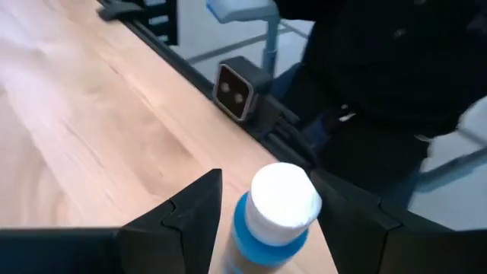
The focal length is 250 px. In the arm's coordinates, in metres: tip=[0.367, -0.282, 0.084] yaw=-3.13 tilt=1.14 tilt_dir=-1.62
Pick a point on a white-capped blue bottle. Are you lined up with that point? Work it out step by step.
White-capped blue bottle: at (275, 213)
Where the gripper would land if lowered straight down: (268, 182)
Gap right in the image ≈ -0.001 m
Gap up in the image ≈ -0.023 m
Image right, in the arm's axes = (cos(yaw), sin(yaw)) = (cos(-3.13), sin(-3.13)) = (-1.000, -0.012)
Image up, in the arm's axes = (-sin(yaw), cos(yaw)) = (0.012, -1.000)
Move = gap right × image right + gap up × image up = -0.001 × (-1.000, -0.012) + (-0.023) × (0.012, -1.000) = (0.001, 0.023) m
Target = tip + move = (0.367, -0.282) + (0.001, 0.023) = (0.368, -0.259) m
Length of the move = √(0.001² + 0.023²) = 0.023 m
Lined up (within 0.02 m)? 0.023 ≥ 0.02, so no
